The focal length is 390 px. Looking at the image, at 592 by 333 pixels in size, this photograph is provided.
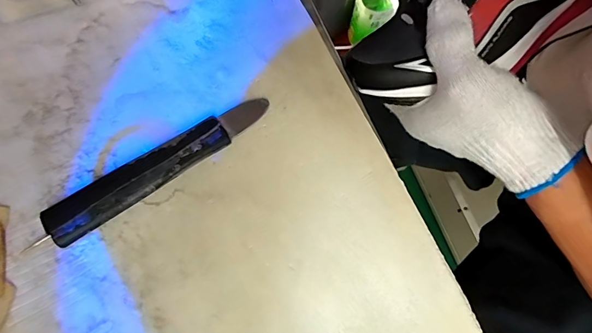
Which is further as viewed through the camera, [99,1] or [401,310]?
[99,1]

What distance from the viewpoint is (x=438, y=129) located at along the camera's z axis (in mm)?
286

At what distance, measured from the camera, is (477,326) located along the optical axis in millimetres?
253

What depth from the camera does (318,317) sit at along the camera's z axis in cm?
25.0

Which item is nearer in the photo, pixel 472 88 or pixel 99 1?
pixel 472 88

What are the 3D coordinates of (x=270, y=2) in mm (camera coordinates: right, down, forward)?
(-22, -138, 324)

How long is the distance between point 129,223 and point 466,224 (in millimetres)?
765

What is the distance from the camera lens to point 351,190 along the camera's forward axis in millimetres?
273

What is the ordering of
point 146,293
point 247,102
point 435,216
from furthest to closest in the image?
point 435,216 > point 247,102 > point 146,293

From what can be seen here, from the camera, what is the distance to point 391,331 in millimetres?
250

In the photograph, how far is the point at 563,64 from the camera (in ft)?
1.114

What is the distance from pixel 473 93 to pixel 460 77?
0.045ft

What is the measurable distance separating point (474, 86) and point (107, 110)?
263mm

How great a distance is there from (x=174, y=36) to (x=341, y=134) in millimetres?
157

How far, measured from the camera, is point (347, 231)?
26.4cm

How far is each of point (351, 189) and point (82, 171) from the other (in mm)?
192

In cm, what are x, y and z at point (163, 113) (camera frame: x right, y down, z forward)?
(-10.1, -4.0, 29.3)

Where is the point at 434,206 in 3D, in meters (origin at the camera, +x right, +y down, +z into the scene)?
(0.330, 0.094, 0.919)

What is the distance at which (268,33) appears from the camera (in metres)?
0.313

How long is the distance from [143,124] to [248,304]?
0.152m

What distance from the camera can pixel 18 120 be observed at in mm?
283

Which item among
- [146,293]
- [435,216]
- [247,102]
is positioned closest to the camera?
[146,293]

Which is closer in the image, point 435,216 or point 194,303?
point 194,303
